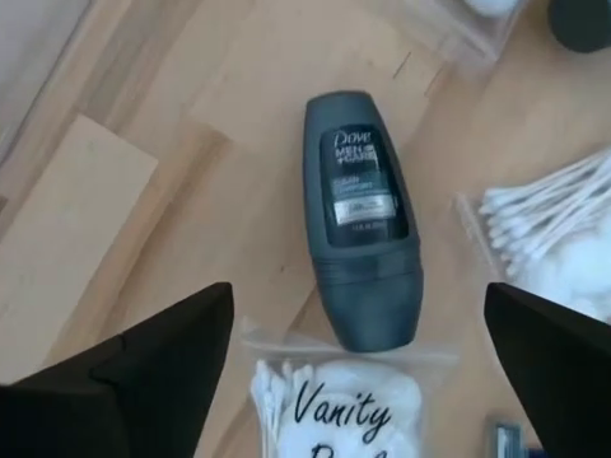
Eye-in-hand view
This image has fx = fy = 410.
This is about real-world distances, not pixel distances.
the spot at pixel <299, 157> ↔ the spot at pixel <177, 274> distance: 0.080 m
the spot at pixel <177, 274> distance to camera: 0.198 m
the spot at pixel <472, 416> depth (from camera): 0.207 m
